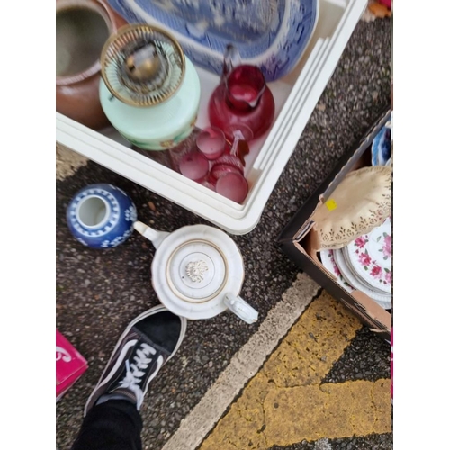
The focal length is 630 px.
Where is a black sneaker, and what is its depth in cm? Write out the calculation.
Pixel: (139, 355)
Edges: (85, 415), (174, 314)
Apparent span = sqrt((174 - 85)^2 + (415 - 314)^2) = 135 px
True span ≈ 25.6 cm
Distance = focal length * true span / apparent span = 630 * 25.6 / 135 = 119.5 cm
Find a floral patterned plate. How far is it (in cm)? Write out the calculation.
Pixel: (373, 256)
Edges: (373, 229), (374, 287)
Apparent span = sqrt((374 - 373)^2 + (287 - 229)^2) = 58 px
True span ≈ 10.6 cm
Distance = focal length * true span / apparent span = 630 * 10.6 / 58 = 115.1 cm
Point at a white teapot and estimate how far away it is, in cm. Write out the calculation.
Pixel: (198, 272)
Edges: (136, 221), (255, 321)
Apparent span = sqrt((255 - 136)^2 + (321 - 221)^2) = 155 px
True span ≈ 26.6 cm
Distance = focal length * true span / apparent span = 630 * 26.6 / 155 = 108.1 cm
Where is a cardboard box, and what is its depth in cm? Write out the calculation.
Pixel: (304, 238)
Edges: (346, 306), (380, 115)
Apparent span = sqrt((380 - 346)^2 + (306 - 115)^2) = 194 px
True span ≈ 34.4 cm
Distance = focal length * true span / apparent span = 630 * 34.4 / 194 = 111.7 cm
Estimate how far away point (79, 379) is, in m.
1.204
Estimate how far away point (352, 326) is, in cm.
126.7
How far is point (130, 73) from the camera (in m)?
0.831
